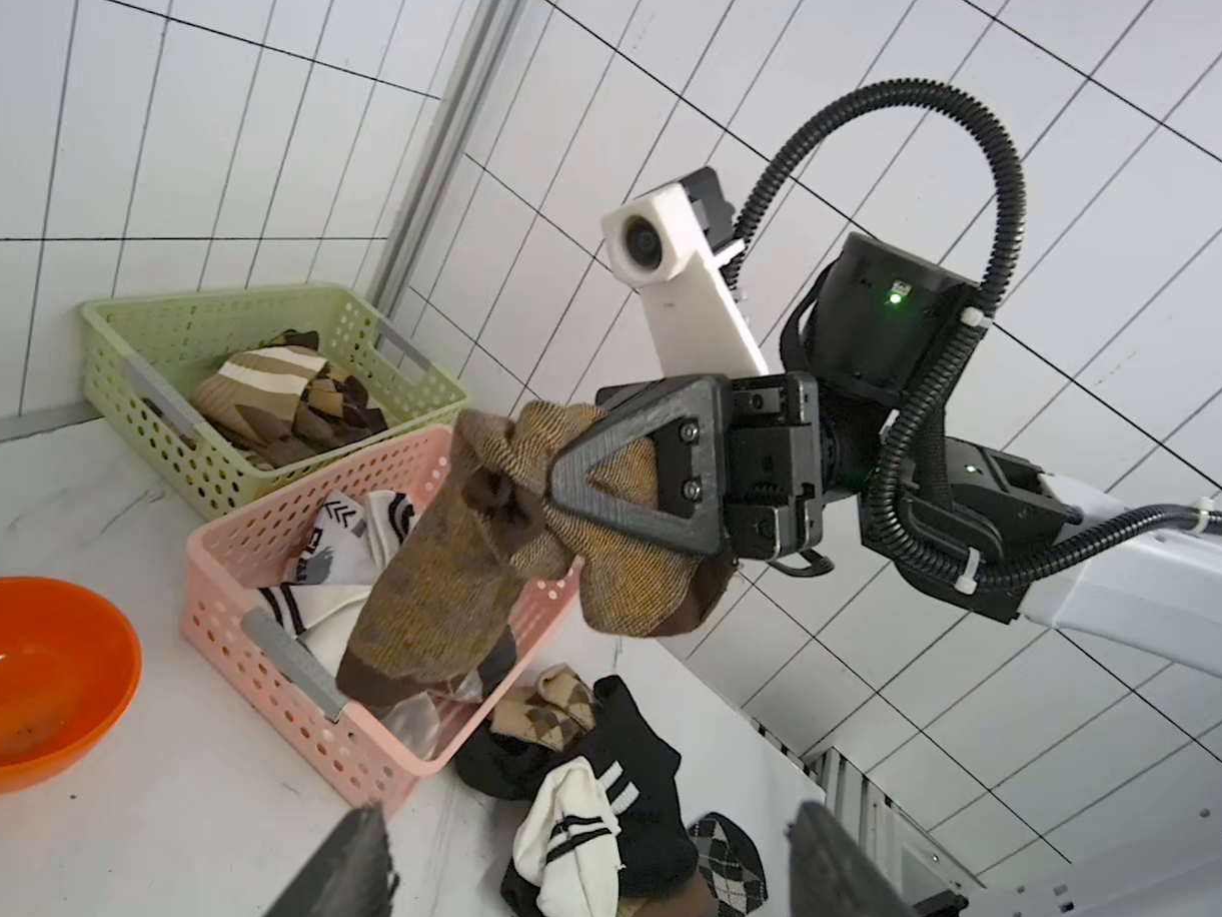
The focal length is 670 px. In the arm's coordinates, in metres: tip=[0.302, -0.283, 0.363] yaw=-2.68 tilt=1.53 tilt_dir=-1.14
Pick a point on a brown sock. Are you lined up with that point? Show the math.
Brown sock: at (453, 595)
Spot straight below the gripper: below the picture
Offset right in the picture ≈ 0.004 m
Offset up in the picture ≈ 0.142 m
Picture right, in the arm's axes = (cos(yaw), sin(yaw)) = (cos(-2.68), sin(-2.68)) = (-0.895, -0.445)
Picture up, in the arm's axes = (-sin(yaw), cos(yaw)) = (0.445, -0.895)
Move = offset right · picture right + offset up · picture up = 0.004 · (-0.895, -0.445) + 0.142 · (0.445, -0.895) = (0.060, -0.129) m
Goal = tip + move = (0.302, -0.283) + (0.060, -0.129) = (0.362, -0.412) m
Length of the move = √(0.060² + (-0.129)²) = 0.142 m
Lined up (within 0.02 m)? 0.142 ≥ 0.02, so no
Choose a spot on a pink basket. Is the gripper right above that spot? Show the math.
Pink basket: at (298, 710)
Spot straight below the gripper: below the picture
Offset right in the picture ≈ -0.023 m
Offset up in the picture ≈ 0.237 m
Picture right, in the arm's axes = (cos(yaw), sin(yaw)) = (cos(-2.68), sin(-2.68)) = (-0.895, -0.445)
Picture up, in the arm's axes = (-sin(yaw), cos(yaw)) = (0.445, -0.895)
Move = offset right · picture right + offset up · picture up = -0.023 · (-0.895, -0.445) + 0.237 · (0.445, -0.895) = (0.126, -0.202) m
Goal = tip + move = (0.302, -0.283) + (0.126, -0.202) = (0.428, -0.485) m
Length of the move = √(0.126² + (-0.202)²) = 0.238 m
Lined up (within 0.02 m)? 0.238 ≥ 0.02, so no
